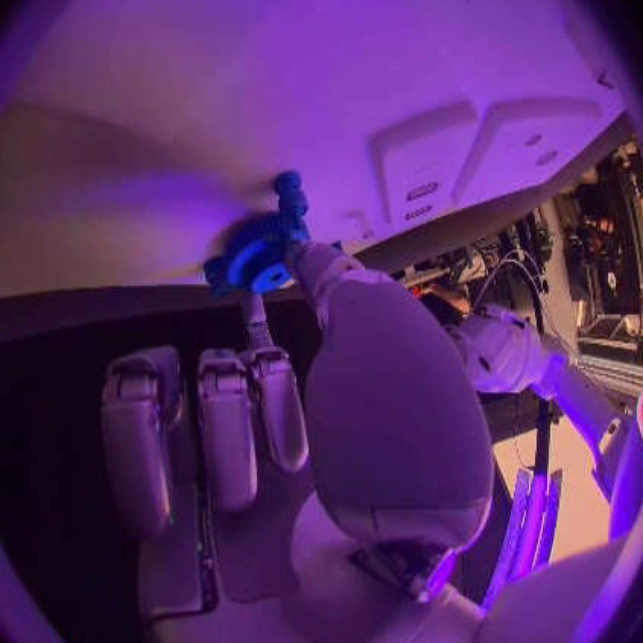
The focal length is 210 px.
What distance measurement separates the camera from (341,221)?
0.15m

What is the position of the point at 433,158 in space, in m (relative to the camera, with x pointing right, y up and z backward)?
(0.063, 0.072, -0.091)

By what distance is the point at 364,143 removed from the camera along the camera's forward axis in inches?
3.20

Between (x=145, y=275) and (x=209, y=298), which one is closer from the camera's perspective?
(x=145, y=275)

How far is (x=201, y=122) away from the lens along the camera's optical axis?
0.04 meters

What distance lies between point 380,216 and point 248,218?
11.4cm

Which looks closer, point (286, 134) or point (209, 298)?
point (286, 134)

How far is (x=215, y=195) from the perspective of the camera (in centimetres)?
7.8

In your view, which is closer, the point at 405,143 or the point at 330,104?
the point at 330,104

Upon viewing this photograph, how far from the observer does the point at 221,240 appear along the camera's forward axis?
11.4 cm

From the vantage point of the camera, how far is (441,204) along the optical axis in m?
0.16

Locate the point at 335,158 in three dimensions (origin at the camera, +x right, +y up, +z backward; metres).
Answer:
(0.007, 0.062, -0.086)

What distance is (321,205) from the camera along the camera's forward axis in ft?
0.41

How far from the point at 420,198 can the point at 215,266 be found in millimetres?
155

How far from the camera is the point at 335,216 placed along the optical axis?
0.472 ft

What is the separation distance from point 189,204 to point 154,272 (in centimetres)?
6.4

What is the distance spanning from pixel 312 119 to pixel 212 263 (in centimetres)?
10.4

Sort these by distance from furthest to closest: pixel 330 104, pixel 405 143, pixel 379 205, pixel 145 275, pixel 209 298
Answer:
pixel 209 298, pixel 379 205, pixel 145 275, pixel 405 143, pixel 330 104

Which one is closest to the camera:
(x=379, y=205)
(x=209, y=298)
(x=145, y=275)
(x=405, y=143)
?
(x=405, y=143)

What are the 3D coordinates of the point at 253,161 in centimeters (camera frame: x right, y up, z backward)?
(-2.7, 5.2, -7.1)

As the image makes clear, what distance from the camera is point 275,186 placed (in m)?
0.09

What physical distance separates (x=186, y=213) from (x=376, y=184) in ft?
0.36
